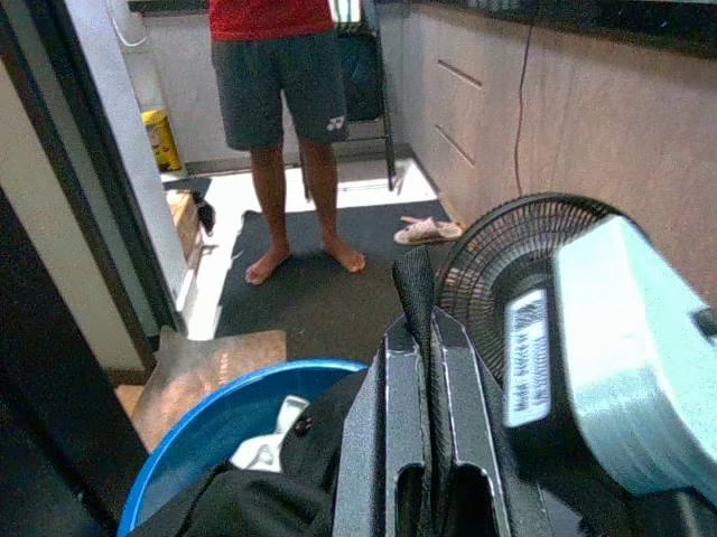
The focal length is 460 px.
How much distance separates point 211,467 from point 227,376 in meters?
0.647

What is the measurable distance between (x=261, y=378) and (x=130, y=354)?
0.705m

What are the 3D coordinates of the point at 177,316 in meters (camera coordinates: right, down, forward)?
(-0.490, 0.124, 1.219)

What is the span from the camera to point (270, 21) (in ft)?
3.680

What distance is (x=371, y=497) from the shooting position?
2.55 inches

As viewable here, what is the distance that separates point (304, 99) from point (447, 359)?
1.262m

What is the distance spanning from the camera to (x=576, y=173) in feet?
3.054

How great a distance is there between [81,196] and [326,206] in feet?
2.440

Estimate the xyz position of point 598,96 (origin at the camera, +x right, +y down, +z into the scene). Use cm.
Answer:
(44.0, -32.1, 83.5)

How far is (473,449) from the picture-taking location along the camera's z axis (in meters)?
0.068

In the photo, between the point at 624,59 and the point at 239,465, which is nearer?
the point at 239,465

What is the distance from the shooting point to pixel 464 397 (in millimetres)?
75

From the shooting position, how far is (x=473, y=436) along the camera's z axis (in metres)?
0.070

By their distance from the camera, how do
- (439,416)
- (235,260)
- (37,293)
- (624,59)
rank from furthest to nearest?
(235,260) → (624,59) → (37,293) → (439,416)

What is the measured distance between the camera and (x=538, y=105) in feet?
3.427

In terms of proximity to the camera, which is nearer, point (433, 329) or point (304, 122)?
point (433, 329)

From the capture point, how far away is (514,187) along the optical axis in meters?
1.199

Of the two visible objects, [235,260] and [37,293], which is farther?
[235,260]

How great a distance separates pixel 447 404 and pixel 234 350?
1.202 m

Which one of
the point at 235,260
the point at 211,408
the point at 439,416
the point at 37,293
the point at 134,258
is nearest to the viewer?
the point at 439,416

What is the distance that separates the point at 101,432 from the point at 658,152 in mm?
838

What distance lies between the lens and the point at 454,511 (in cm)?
6.9

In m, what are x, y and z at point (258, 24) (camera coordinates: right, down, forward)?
(-0.253, -0.609, 1.119)
